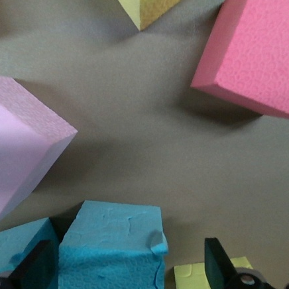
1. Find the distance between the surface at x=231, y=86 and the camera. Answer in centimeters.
roughly 12.4 cm
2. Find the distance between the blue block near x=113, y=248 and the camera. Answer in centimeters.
roughly 14.0 cm
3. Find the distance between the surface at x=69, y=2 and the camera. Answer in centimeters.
roughly 17.2 cm
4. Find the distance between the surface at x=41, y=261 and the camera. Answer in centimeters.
roughly 13.0 cm
